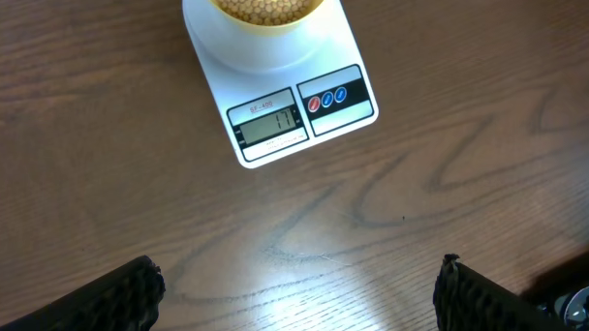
estimated depth of the surface at (268, 96):
12.1 inches.
measured depth of the surface at (17, 256):
12.0 inches.
the surface at (252, 71) distance from the surface at (268, 96):
1.1 inches.
the surface at (14, 15) compared to the surface at (572, 64), nearer:
The surface at (14, 15).
the surface at (301, 26) z-depth:
11.5 inches.
estimated depth of the surface at (94, 20):
12.5 inches.
